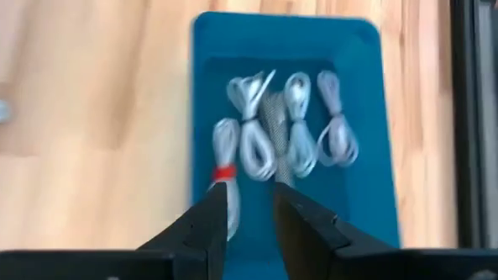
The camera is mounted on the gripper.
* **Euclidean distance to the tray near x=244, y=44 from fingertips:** 22 cm
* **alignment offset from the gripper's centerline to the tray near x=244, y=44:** right by 1 cm, then up by 6 cm
